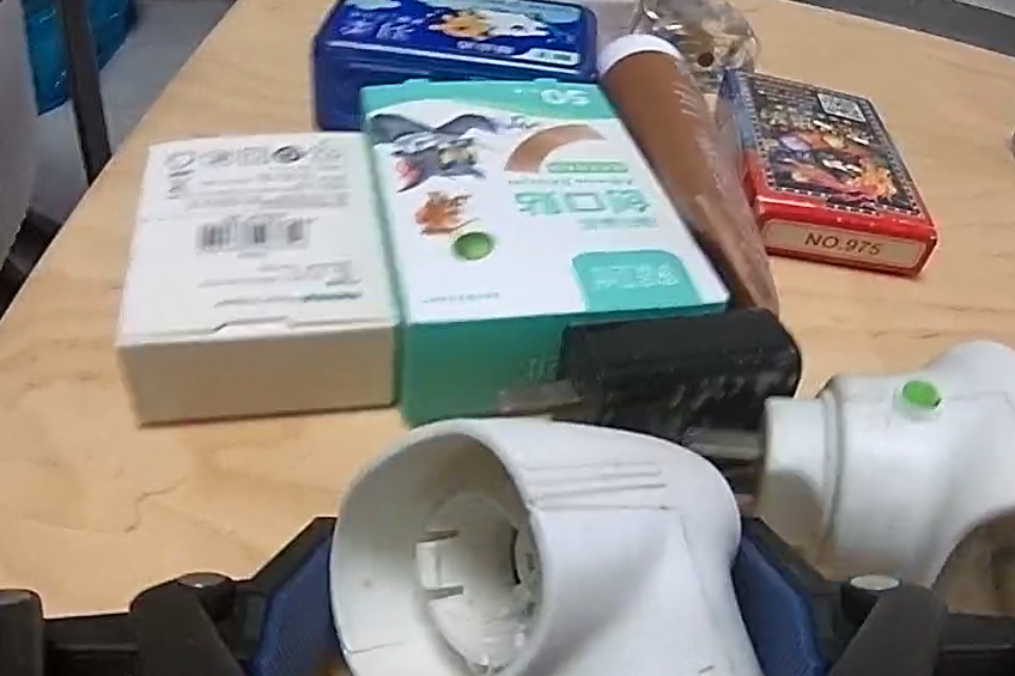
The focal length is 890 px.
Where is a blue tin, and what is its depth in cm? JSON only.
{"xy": [455, 50], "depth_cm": 25.9}
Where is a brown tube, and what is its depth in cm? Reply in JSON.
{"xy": [687, 140], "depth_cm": 23.4}
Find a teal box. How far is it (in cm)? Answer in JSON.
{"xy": [532, 225], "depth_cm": 19.9}
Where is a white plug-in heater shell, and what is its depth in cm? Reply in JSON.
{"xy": [545, 594], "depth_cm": 11.2}
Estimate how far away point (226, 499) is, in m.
0.17
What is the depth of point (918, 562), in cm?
14.0
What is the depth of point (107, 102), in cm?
97.8
